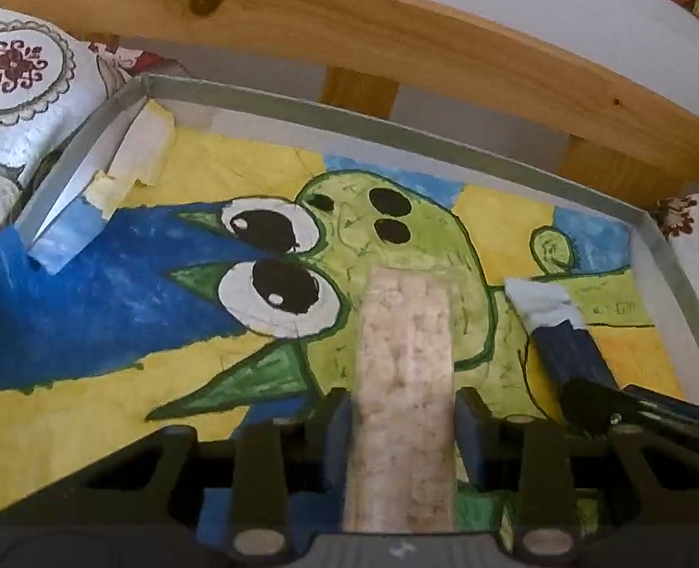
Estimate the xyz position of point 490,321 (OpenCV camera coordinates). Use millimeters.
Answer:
(70, 19, 239)

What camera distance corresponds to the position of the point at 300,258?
235 mm

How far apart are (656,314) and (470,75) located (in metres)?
0.197

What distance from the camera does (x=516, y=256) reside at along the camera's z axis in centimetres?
27.8

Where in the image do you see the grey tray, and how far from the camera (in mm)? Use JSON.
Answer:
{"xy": [676, 278], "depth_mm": 269}

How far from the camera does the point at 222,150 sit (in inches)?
10.49

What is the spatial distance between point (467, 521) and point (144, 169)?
22.5 centimetres

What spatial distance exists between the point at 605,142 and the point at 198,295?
0.979 ft

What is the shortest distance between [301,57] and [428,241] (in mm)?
135

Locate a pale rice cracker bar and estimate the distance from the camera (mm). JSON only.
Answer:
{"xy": [404, 350], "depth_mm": 170}

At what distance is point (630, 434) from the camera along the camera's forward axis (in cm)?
8.6

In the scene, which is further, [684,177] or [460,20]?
[684,177]

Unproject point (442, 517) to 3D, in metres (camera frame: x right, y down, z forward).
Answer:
(0.026, 0.069, 0.131)

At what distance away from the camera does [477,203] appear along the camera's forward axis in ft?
0.964

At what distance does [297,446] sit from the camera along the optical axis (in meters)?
0.100

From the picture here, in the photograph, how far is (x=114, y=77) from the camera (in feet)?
0.754

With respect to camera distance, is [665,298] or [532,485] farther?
[665,298]

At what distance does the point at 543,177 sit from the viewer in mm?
296

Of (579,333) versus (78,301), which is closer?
(78,301)
